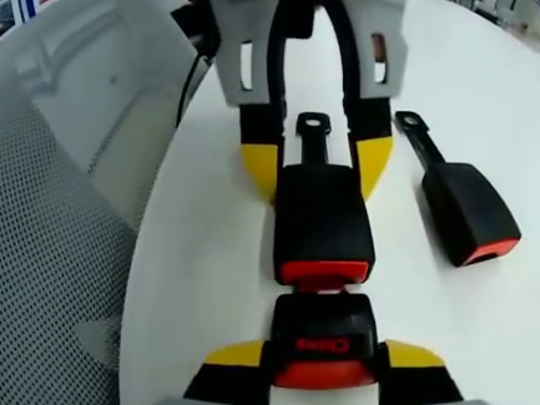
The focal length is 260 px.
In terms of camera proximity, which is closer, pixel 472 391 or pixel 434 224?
pixel 472 391

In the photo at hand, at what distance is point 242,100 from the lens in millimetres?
128

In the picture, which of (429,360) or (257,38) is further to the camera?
(257,38)

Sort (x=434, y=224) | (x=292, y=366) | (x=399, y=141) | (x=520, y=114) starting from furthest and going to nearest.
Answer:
(x=520, y=114), (x=399, y=141), (x=434, y=224), (x=292, y=366)

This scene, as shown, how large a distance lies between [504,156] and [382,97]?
0.189 m

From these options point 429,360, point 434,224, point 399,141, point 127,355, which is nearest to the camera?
point 429,360

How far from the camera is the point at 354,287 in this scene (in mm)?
135

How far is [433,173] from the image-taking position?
15.1 cm

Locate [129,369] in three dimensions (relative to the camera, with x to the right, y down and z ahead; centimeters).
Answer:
(-8.9, 9.4, 11.7)

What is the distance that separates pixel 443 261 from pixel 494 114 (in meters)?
0.249

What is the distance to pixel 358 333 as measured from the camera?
0.102 metres

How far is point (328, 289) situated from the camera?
12.5cm

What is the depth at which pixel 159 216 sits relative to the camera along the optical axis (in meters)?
0.178

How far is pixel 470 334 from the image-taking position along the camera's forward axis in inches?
4.19

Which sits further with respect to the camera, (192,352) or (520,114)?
(520,114)

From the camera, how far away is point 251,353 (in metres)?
0.088

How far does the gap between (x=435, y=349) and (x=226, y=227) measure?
0.146m

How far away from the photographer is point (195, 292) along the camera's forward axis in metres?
0.143

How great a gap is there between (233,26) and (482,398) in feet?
0.785

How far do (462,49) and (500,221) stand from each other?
1.621 feet

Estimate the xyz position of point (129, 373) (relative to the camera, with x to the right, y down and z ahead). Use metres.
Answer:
(-0.089, 0.096, 0.116)

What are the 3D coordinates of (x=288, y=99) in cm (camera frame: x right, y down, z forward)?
(1.5, -10.2, 24.6)

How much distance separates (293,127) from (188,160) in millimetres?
91
